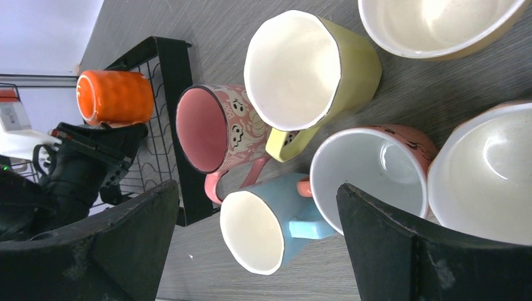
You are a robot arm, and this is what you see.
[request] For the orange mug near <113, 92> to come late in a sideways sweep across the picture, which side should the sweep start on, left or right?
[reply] right
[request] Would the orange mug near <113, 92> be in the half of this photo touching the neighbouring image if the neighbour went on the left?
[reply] yes
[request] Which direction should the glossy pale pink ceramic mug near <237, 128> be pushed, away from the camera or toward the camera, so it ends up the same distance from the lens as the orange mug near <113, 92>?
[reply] away from the camera
